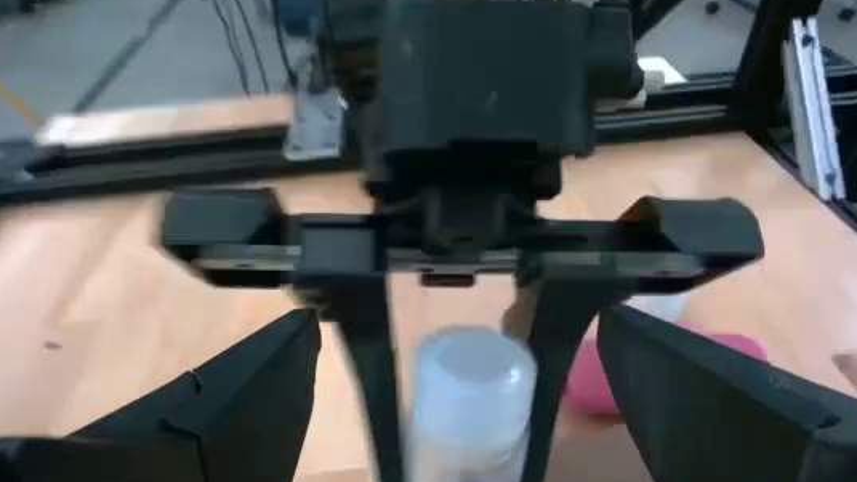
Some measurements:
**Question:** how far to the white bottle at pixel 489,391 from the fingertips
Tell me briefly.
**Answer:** 20 mm, roughly.

